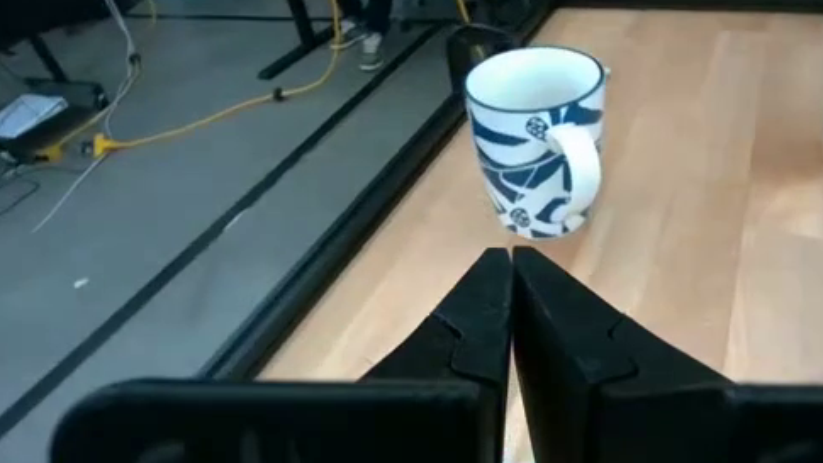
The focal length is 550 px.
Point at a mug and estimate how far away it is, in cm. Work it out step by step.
Pixel: (537, 141)
Edges: (472, 138), (601, 146)
Apparent size = sqrt((601 - 472)^2 + (146 - 138)^2) = 129 px
Actual size ≈ 7.8 cm
Distance from the camera = focal length * actual size / apparent size = 550 * 7.8 / 129 = 33.3 cm
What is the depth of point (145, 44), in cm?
366.5
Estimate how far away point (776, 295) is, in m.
0.309
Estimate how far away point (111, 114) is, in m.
2.845
